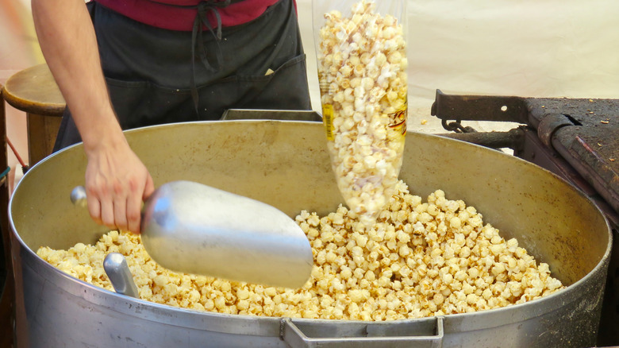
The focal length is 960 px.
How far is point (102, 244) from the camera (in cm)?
171.7
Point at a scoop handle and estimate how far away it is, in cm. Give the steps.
Position in the image: (120, 275)
Edge pixels: (108, 253), (136, 298)
Size in the image = √((136 − 108)² + (298 − 253)²) = 53 px
Actual size ≈ 6.9 cm
Depth = focal length × actual size ÷ size in the image = 960 × 6.9 ÷ 53 = 125.0 cm
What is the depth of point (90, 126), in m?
1.36
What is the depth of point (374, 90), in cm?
146.4
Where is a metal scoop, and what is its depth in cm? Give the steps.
Position in the image: (221, 236)
Edge pixels: (71, 193), (312, 262)
Size in the image = √((312 − 71)² + (262 − 193)²) = 251 px
Actual size ≈ 33.0 cm
Depth = focal length × actual size ÷ size in the image = 960 × 33.0 ÷ 251 = 126.2 cm
